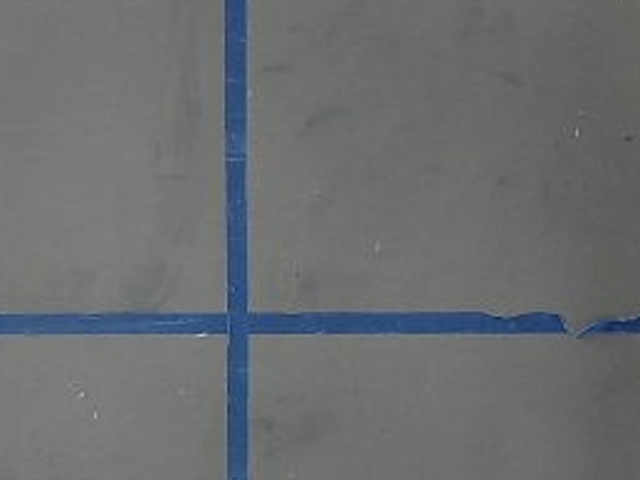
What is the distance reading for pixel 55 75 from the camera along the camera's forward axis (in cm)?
53.6

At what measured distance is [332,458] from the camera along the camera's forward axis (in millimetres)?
539

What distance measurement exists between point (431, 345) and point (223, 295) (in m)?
0.101

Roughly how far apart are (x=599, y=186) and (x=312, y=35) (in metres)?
0.153

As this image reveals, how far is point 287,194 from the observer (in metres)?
0.547

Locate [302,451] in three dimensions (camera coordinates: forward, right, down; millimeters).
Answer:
(538, -8, 99)

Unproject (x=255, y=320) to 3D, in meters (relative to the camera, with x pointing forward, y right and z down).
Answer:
(0.540, -0.030, 0.038)

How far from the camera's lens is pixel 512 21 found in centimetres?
57.0

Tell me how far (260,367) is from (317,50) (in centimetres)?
15.2

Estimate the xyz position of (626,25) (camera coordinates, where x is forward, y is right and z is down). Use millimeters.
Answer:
(577, 143, -100)

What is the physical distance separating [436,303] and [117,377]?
6.07 inches

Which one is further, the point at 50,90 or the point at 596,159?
the point at 596,159

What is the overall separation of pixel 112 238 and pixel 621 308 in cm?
24.3

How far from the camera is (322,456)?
0.539m

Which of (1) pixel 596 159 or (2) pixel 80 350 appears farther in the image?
(1) pixel 596 159

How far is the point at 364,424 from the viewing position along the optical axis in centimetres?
54.3

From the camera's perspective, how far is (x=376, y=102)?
0.557 meters

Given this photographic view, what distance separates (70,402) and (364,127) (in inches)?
7.47

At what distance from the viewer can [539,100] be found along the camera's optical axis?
0.568 metres

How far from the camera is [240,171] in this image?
545 mm
